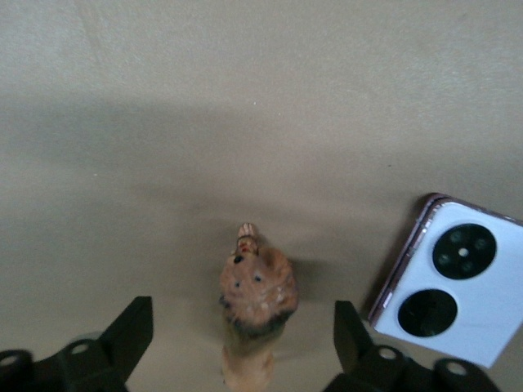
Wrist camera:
If the box drawn around the lavender phone at (454, 280) is expanded until it covers the lion statue at (255, 304) too, which vertical edge of the box stays where it was, the left or right one? Answer: right
Explaining to a person looking back at the camera: is the lion statue at (255, 304) on their left or right relative to the lavender phone at (454, 280)? Answer: right
